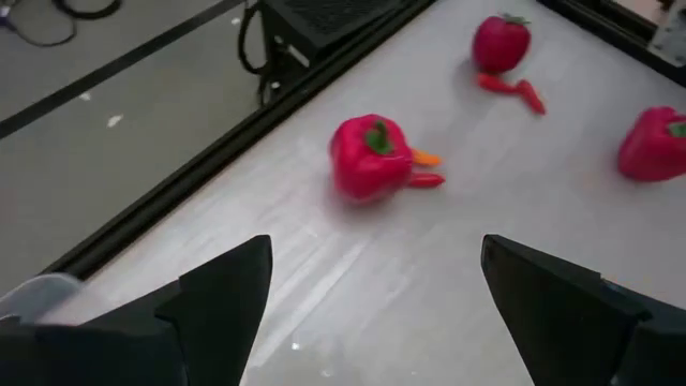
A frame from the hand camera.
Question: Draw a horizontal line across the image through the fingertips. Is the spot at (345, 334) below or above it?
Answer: Below

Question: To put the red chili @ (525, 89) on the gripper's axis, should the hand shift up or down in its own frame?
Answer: Up

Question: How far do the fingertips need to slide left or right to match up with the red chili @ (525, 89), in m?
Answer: 0.218 meters to the right

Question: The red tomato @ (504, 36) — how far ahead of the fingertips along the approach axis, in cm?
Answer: 35.1 centimeters

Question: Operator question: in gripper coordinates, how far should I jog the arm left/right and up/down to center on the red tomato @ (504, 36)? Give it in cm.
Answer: 17.6 centimeters to the right, 9.4 centimeters up

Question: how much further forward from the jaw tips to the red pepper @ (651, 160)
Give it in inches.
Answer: 10.4 inches

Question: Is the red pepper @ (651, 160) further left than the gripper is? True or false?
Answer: False

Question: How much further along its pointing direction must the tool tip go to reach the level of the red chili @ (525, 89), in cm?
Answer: 36.4 centimeters

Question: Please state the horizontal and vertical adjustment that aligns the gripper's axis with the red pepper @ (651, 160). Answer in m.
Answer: 0.317 meters to the right, 0.034 meters down

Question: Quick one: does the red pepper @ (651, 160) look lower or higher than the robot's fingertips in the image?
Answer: Higher

